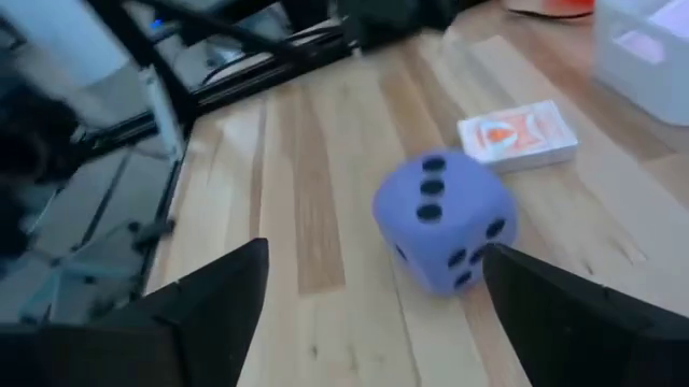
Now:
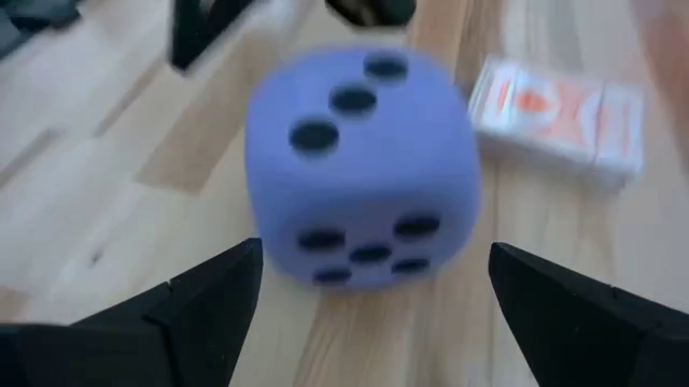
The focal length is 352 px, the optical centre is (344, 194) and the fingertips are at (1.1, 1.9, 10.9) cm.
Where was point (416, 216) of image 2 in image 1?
[493, 223]
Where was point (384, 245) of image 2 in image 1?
[484, 245]
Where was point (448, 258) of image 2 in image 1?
[514, 237]
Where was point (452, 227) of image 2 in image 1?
[510, 220]
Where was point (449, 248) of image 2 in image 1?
[514, 231]
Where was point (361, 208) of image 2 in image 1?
[469, 232]
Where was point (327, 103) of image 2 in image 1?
[422, 194]
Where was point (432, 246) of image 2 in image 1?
[504, 235]
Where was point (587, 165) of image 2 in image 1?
[549, 152]
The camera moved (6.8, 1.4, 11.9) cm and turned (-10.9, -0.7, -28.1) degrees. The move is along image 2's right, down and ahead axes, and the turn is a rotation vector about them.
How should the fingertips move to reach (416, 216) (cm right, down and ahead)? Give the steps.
Match in image 1: (493, 223)
Lens distortion: small
Corrected for the turn = (493, 223) rotated by (10.9, 0.7, 28.1) degrees = (480, 226)
Disparity in x = 480 − 416 = 64 px
Pixels from centre = 480 − 344 = 136 px
Depth = (focal length × move right − pixels from centre × move ahead) / disparity = (352 × 6.8 − 136 × 11.9) / 64 = (2393.6 − 1618.4) / 64 = 775.2 / 64 = 12.1 cm
Right of the camera = (x − centre x) × depth / focal length = (416 − 344) × 12.1 / 352 = 2.5 cm
Down from the camera = (y − centre y) × depth / focal length = (216 − 194) × 12.1 / 352 = 0.8 cm
From the fingertips = (right, down, depth) − fingertips = (2.5, 0.8, 12.1) − (1.1, 1.9, 10.9) = (1.4, -1.1, 1.2) cm
Between the fingers? maybe
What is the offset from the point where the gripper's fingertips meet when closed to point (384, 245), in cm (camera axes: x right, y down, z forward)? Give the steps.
Match in image 1: (484, 245)
Lens distortion: small
Corrected for the turn = (484, 245) rotated by (10.9, 0.7, 28.1) degrees = (461, 240)
Disparity in x = 461 − 384 = 77 px
Pixels from centre = 461 − 344 = 117 px
Depth = (focal length × move right − pixels from centre × move ahead) / disparity = (352 × 6.8 − 117 × 11.9) / 77 = (2393.6 − 1392.3) / 77 = 1001.3 / 77 = 13.0 cm
Right of the camera = (x − centre x) × depth / focal length = (384 − 344) × 13.0 / 352 = 1.5 cm
Down from the camera = (y − centre y) × depth / focal length = (245 − 194) × 13.0 / 352 = 1.9 cm
From the fingertips = (right, down, depth) − fingertips = (1.5, 1.9, 13.0) − (1.1, 1.9, 10.9) = (0.4, 0.0, 2.1) cm
Between the fingers? no
